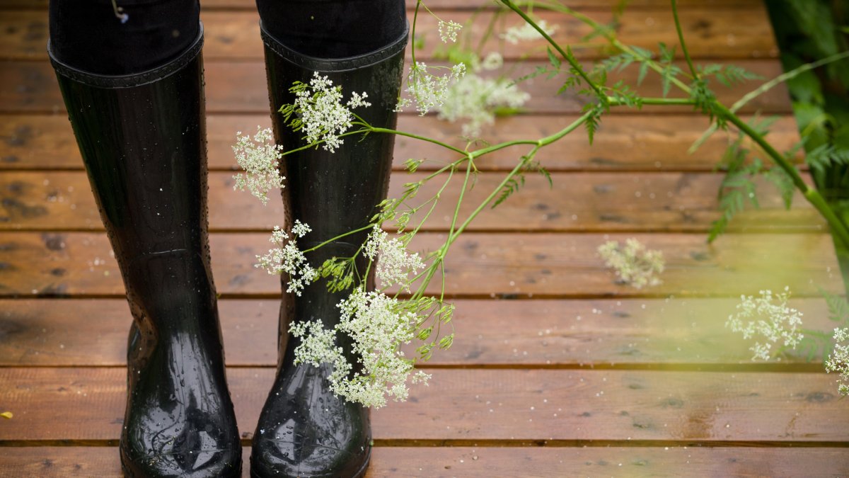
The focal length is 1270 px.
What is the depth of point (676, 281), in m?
1.517
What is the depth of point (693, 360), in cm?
140.8
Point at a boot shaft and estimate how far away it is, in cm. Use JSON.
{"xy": [143, 151], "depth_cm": 115.0}
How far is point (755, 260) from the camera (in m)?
1.548
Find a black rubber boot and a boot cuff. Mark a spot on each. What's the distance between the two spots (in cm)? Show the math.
Black rubber boot: pixel (328, 212), depth: about 119.1 cm
Boot cuff: pixel (132, 76), depth: about 111.1 cm
Offset in the image plane: about 20.3 cm
Depth offset = 119.1 - 111.1 = 8.0 cm
Distance = sqrt(offset in the image plane^2 + depth offset^2) = sqrt(20.3^2 + 8.0^2) = 21.8 cm
